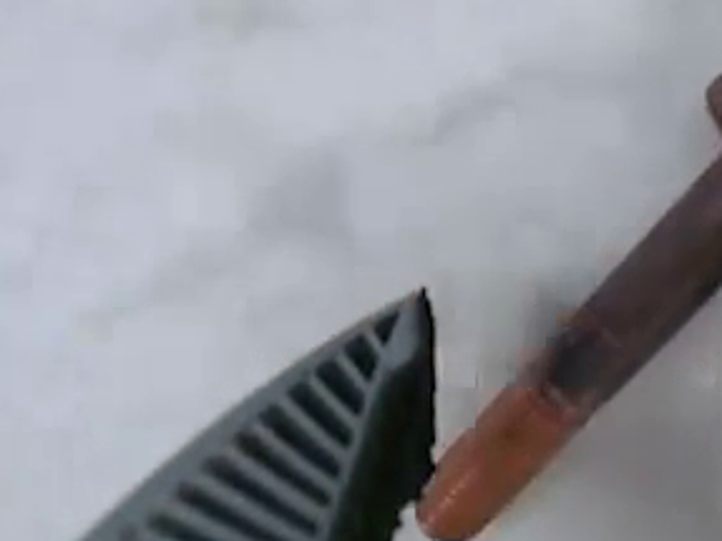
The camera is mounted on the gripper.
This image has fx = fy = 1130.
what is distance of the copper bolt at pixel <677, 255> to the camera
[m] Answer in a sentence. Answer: The copper bolt at pixel <677, 255> sits 0.120 m from the camera.
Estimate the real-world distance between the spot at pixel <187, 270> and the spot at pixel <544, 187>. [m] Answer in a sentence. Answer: The spot at pixel <187, 270> and the spot at pixel <544, 187> sit about 0.047 m from each other.
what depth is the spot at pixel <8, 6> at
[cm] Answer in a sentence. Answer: The spot at pixel <8, 6> appears at a camera distance of 14.0 cm.
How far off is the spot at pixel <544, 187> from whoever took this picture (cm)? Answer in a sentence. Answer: Relative to the camera, the spot at pixel <544, 187> sits at a depth of 13.0 cm.
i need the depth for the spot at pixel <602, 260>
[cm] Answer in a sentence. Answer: The z-distance from the camera to the spot at pixel <602, 260> is 13.2 cm.
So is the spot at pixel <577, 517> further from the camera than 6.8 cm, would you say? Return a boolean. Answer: true
